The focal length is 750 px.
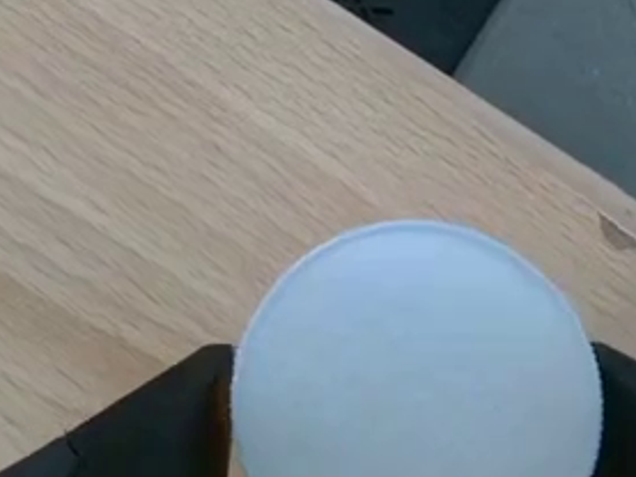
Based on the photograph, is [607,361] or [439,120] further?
[439,120]

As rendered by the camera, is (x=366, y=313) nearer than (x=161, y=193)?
Yes

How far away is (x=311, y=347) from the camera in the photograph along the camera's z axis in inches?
3.54

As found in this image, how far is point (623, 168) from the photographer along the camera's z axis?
3.823 ft

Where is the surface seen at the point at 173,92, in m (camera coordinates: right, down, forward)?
(-0.031, -0.031, 0.160)

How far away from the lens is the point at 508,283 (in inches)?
3.55

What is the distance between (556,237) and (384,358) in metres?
0.079

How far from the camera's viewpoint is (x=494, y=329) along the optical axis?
89 millimetres

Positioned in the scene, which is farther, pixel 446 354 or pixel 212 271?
pixel 212 271

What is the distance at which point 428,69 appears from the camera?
16.1 centimetres

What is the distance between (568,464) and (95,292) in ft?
0.336

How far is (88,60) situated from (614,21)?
1202 millimetres

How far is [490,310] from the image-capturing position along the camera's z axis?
0.294ft

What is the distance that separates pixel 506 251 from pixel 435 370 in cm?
1.7

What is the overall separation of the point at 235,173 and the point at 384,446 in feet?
0.274

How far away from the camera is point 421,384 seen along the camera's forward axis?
0.088 metres

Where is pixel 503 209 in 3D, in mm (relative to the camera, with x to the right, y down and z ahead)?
(39, -6, 156)

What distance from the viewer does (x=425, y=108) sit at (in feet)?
0.521

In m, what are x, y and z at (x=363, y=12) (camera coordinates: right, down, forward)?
(0.037, -0.181, 0.599)

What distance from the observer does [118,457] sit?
0.229ft

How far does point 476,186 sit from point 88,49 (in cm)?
8.8
